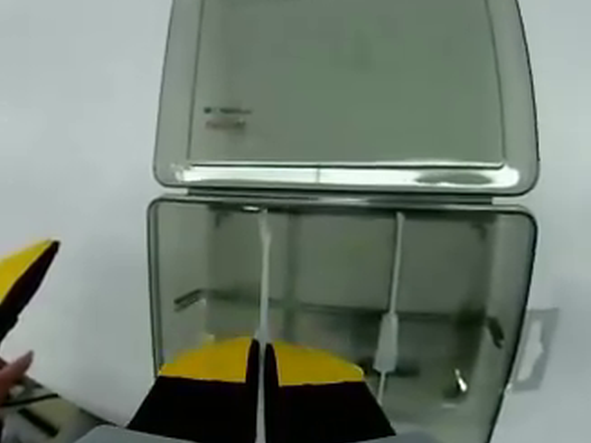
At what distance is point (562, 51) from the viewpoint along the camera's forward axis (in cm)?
14.1

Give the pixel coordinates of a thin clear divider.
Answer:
(270,293)

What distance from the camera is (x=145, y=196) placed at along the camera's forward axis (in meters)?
0.217

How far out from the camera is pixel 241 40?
0.161 m

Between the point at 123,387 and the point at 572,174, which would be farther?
the point at 123,387

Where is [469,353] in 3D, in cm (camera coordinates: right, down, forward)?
(8.8, 6.9, 17.2)

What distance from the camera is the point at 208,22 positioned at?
163 mm

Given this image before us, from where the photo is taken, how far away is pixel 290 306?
0.196 meters

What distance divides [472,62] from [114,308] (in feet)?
0.829

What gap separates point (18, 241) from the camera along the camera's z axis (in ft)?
0.870

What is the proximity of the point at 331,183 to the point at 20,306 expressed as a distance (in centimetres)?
16.9

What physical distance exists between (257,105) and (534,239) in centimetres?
12.6

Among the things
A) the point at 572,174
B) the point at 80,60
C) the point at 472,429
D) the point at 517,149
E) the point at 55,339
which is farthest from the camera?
the point at 55,339

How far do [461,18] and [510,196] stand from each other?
0.251 feet

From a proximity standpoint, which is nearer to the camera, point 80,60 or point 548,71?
point 548,71

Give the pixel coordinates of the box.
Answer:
[505,272]

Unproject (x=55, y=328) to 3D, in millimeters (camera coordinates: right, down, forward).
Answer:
(-193, 95, 262)

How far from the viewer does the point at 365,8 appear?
14.6 centimetres

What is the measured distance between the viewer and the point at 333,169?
0.501 ft
